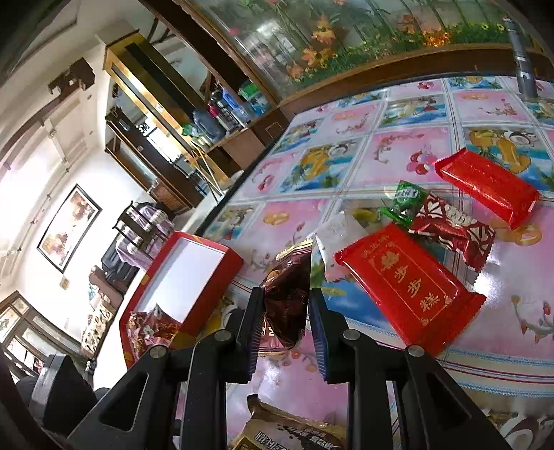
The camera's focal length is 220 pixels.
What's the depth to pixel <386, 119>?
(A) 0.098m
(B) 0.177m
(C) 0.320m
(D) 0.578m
C
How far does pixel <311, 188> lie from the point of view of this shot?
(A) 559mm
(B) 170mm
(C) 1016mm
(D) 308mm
D
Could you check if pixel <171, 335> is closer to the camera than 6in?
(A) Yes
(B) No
B
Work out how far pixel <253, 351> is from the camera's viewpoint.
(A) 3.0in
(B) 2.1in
A
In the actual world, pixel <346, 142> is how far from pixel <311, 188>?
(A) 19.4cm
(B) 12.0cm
B
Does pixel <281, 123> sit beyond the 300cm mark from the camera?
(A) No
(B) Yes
A
